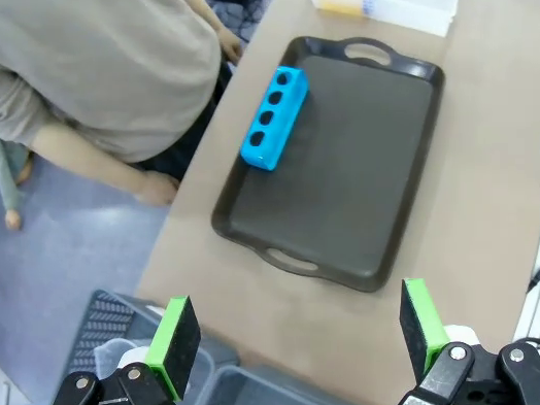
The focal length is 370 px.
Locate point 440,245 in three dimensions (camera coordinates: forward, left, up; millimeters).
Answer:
(514, -252, -65)

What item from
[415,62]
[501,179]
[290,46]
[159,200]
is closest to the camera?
[501,179]

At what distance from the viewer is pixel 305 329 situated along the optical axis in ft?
1.746

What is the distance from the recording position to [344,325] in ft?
1.704

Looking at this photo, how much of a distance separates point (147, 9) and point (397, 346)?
0.657m

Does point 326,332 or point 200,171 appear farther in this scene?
point 200,171

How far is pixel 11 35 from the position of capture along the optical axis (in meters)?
0.383

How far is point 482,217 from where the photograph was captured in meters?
0.506

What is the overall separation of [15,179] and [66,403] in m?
2.504

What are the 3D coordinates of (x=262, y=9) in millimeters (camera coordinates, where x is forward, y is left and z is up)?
(1872, 39, 1056)

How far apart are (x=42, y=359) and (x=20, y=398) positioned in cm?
37.6

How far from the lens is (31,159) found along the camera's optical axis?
6.822ft

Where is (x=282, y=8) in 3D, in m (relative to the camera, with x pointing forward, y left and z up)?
(0.711, -0.028, 0.403)

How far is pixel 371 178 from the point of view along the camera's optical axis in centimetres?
56.4

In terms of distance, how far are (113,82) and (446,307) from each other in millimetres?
616

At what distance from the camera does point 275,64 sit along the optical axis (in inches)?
26.55

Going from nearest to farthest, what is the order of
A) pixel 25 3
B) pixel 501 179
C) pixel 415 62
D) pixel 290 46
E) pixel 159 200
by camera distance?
pixel 25 3 → pixel 501 179 → pixel 415 62 → pixel 290 46 → pixel 159 200

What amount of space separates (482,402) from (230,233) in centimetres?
52.0

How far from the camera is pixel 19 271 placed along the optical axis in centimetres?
189.4

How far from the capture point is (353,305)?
1.719 feet

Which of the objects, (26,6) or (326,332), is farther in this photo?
(326,332)

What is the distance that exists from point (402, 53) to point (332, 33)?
0.460ft

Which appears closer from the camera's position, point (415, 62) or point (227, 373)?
point (227, 373)
